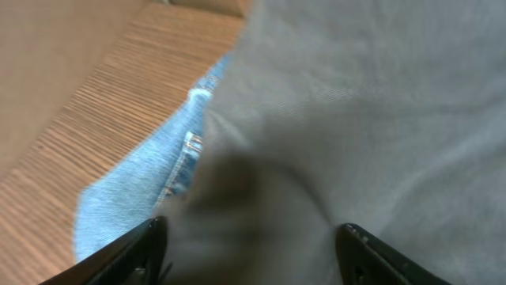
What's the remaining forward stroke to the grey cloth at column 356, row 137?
68 mm.
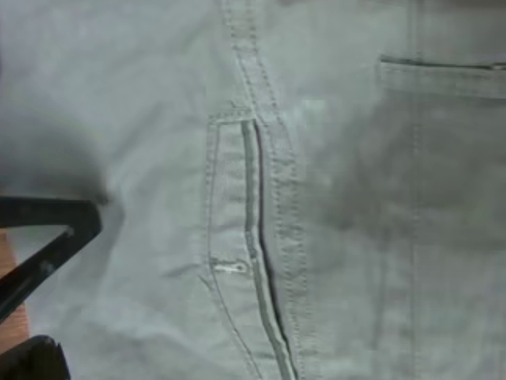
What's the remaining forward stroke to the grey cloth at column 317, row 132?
131 mm.
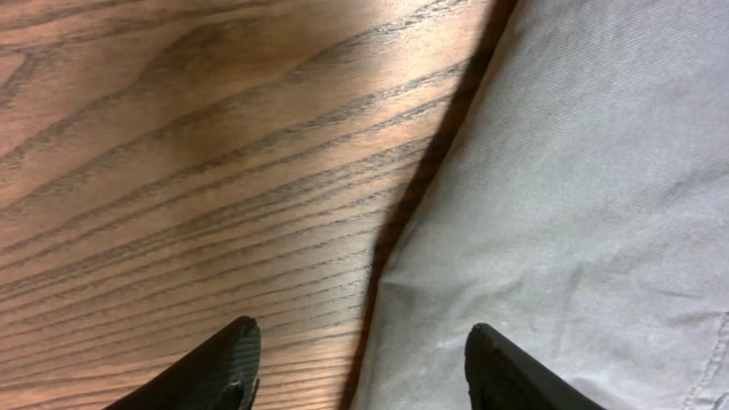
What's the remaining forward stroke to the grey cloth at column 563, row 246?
56 mm.
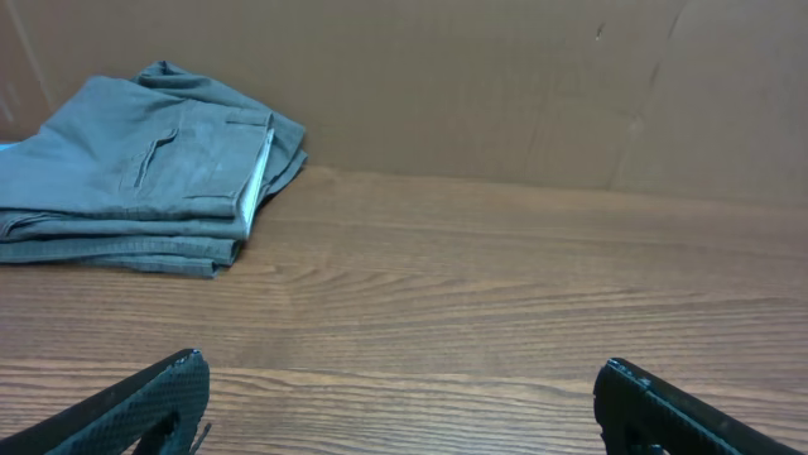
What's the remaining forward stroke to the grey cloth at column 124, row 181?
289 mm.
